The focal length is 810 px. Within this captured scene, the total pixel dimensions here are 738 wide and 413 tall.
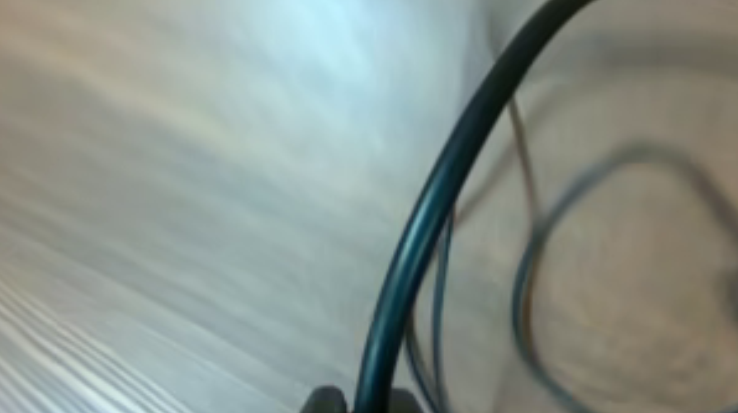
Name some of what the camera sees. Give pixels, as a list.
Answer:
- single strand [437,211]

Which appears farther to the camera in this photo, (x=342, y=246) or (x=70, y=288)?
(x=70, y=288)

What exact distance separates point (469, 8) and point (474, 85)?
0.04m

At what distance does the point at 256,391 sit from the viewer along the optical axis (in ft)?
1.28

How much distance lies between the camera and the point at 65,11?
18.48 inches

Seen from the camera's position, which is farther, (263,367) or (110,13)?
(110,13)

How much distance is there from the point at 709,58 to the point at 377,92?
146mm

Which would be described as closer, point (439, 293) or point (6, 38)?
point (439, 293)

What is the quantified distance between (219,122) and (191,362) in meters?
0.12

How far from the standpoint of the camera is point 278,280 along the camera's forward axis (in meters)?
0.39

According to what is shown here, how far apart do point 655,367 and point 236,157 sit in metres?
0.22

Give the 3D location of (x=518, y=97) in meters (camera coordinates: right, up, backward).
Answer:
(0.066, 0.048, -0.349)

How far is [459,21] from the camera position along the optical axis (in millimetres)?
364

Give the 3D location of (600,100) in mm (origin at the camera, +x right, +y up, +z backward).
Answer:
(97, 45, -335)

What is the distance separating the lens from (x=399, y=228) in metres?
0.37

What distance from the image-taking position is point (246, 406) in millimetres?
392

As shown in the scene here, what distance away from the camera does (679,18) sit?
1.063 ft

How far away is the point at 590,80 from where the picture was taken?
33.7cm
